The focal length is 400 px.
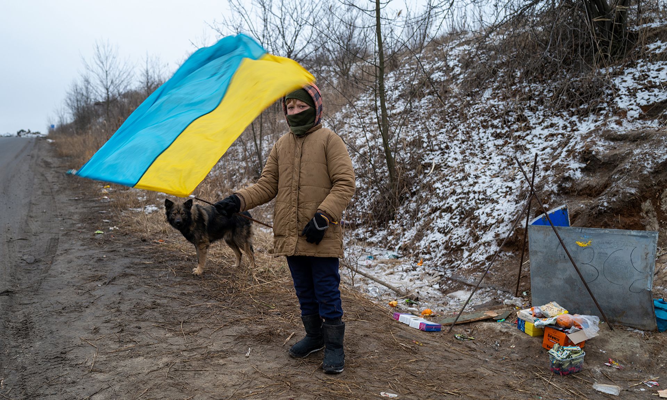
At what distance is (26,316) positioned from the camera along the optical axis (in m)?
4.12

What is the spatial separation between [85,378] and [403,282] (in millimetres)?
4566

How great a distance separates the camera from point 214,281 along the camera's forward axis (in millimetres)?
5570

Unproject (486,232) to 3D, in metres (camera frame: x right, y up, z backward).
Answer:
(2.51, -0.53, -6.62)

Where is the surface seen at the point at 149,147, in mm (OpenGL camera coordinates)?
(-1330, 382, -2914)

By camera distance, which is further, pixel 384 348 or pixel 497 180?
pixel 497 180

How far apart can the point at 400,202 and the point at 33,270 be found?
21.4ft

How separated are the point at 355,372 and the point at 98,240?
6.11 metres

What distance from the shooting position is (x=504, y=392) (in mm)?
3186

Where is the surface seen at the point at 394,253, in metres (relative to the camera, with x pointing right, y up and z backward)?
(1.16, -1.02, -7.64)

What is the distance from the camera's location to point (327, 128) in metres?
3.26

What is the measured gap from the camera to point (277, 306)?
15.5ft

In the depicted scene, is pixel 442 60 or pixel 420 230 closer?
pixel 420 230

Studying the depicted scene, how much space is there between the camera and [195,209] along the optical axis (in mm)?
6148

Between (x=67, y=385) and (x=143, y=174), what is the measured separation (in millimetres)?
1659

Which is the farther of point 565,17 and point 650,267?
point 565,17

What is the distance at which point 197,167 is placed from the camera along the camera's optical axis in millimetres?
2791

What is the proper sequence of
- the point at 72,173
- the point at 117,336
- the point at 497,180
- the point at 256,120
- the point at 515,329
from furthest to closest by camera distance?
1. the point at 256,120
2. the point at 497,180
3. the point at 515,329
4. the point at 117,336
5. the point at 72,173

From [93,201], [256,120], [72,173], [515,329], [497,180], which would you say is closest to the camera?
[72,173]

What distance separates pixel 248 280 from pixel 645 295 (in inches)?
181

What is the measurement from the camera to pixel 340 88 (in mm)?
15172

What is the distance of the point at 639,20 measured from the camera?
8.27 metres

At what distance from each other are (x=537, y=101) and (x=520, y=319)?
5797 millimetres
